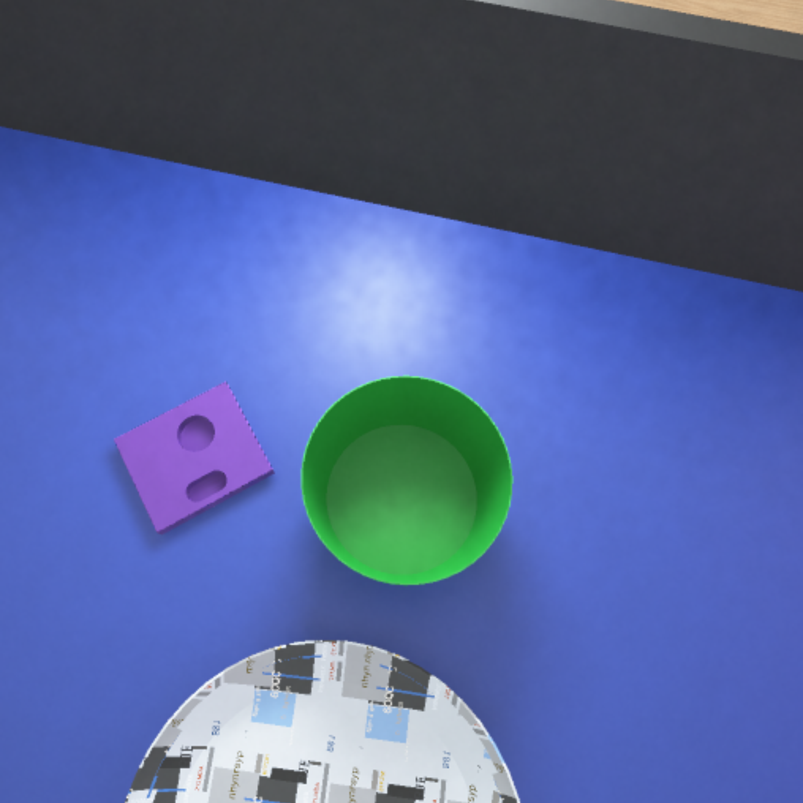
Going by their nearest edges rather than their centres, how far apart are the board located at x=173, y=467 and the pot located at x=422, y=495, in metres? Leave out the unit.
0.041
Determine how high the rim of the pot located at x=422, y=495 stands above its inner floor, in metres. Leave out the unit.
0.085
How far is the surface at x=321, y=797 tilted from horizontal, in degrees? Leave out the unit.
0
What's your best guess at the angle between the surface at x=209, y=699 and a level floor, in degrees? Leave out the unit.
50
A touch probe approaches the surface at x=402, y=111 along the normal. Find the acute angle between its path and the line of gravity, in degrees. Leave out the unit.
90
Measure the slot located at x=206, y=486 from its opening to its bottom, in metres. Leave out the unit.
0.011
